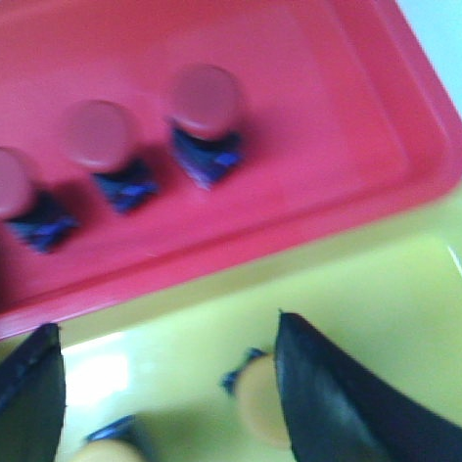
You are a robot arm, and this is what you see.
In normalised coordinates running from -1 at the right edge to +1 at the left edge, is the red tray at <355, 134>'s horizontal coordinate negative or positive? Negative
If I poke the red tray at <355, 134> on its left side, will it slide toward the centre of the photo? No
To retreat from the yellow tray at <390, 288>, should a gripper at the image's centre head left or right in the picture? Left
